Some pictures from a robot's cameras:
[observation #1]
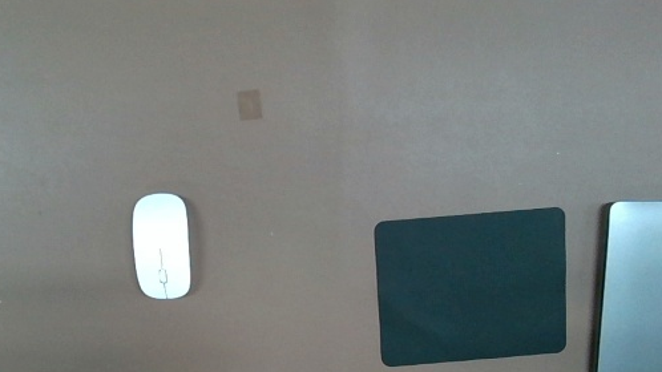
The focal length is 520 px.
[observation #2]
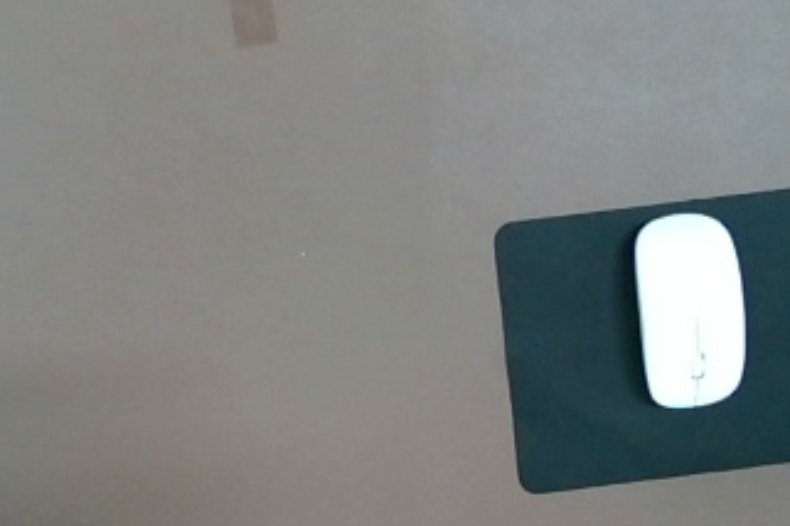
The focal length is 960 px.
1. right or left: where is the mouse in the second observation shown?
right
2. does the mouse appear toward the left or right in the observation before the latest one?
left
